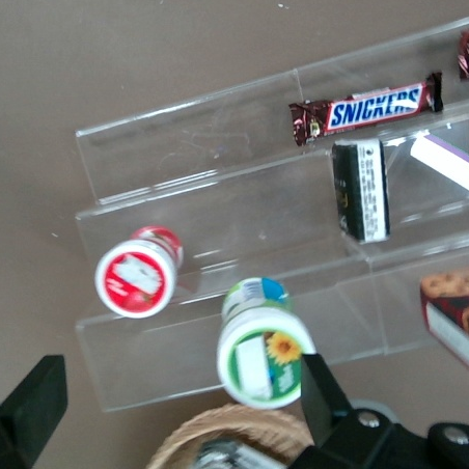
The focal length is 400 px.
- How wide should I open the fingers to get around the gum (centimetres)? Digits only.
= 5.4
